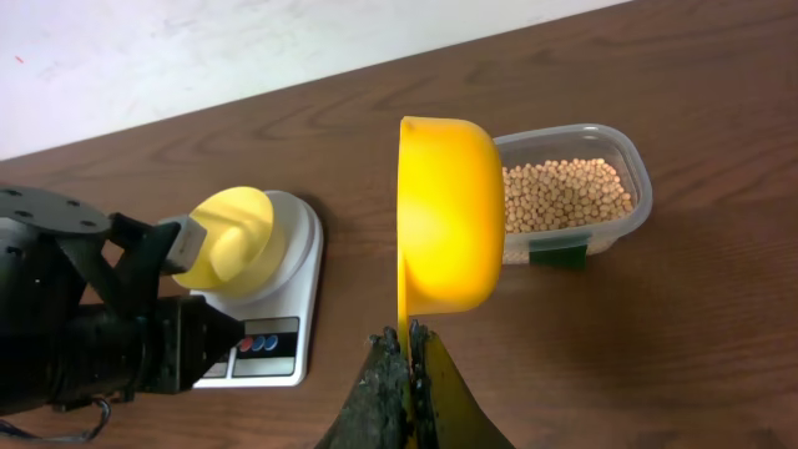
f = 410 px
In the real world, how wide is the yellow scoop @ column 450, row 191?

2.7 centimetres

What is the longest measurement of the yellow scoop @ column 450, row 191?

5.2 centimetres

